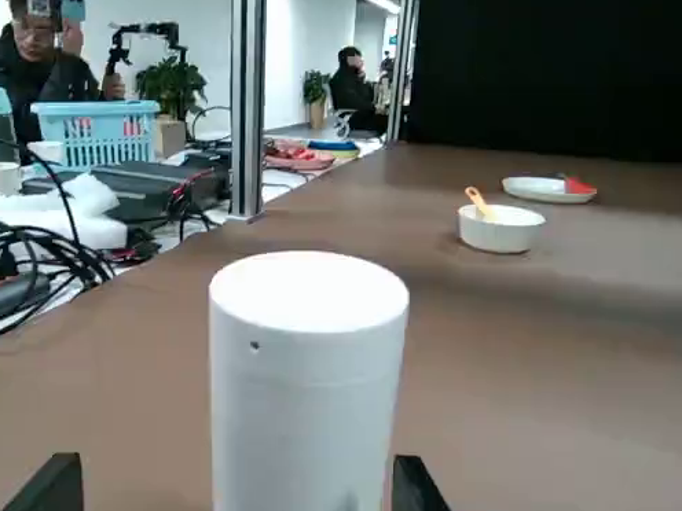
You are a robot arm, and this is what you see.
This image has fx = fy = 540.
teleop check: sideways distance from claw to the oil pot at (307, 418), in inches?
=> right 0.7
